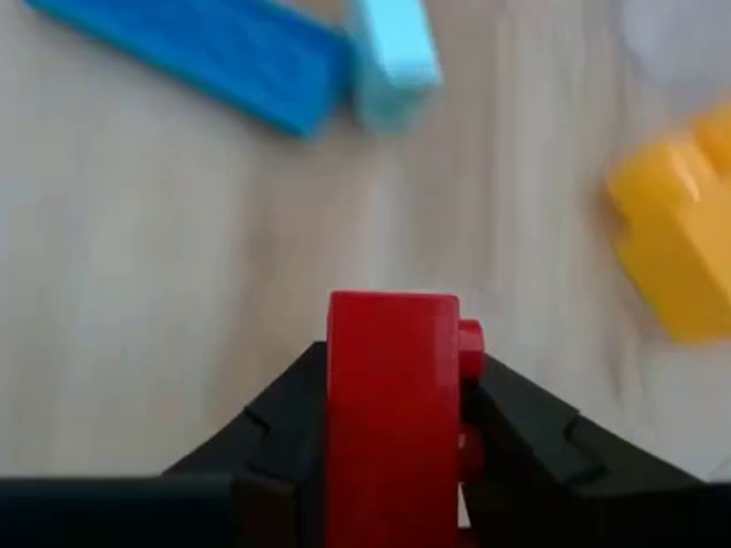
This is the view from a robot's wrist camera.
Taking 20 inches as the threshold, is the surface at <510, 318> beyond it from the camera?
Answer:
Nope
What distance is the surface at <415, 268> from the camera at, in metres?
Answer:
0.172 metres
